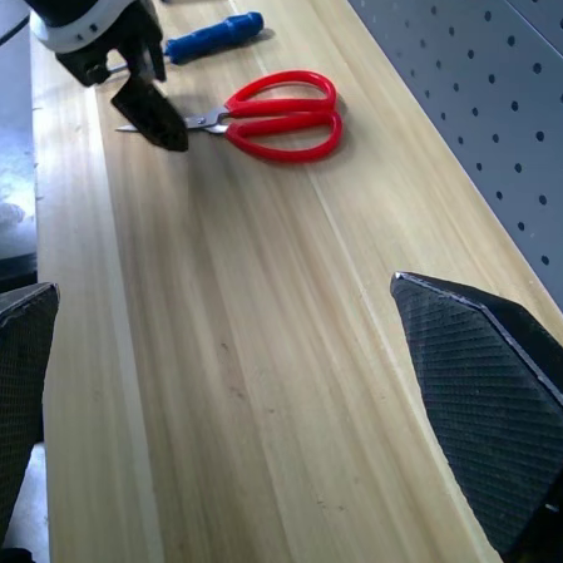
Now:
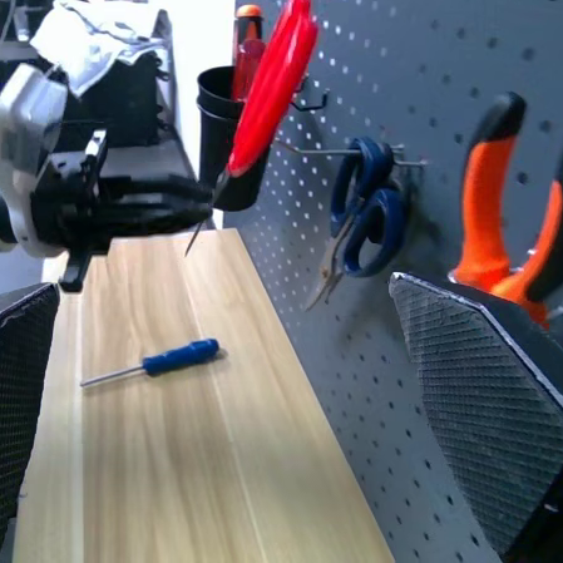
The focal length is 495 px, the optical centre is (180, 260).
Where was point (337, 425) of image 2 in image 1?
[426, 89]
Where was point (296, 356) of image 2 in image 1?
[364, 27]
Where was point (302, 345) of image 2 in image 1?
[375, 3]
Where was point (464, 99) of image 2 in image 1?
out of view
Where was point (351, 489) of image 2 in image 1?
[444, 160]
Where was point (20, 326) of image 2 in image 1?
on the gripper
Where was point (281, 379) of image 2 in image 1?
[346, 53]
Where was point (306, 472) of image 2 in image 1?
[386, 146]
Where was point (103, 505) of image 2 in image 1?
[135, 199]
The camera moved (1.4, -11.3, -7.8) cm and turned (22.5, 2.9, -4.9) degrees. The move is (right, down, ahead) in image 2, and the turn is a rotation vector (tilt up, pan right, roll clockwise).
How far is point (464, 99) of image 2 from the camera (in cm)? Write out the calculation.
Same point in image 1: out of view, so can't triangulate
Estimated depth ≈ 24.4 cm
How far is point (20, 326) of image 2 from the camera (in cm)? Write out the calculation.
Same point in image 1: it moves with the camera, so can't triangulate
Estimated depth ≈ 8.2 cm
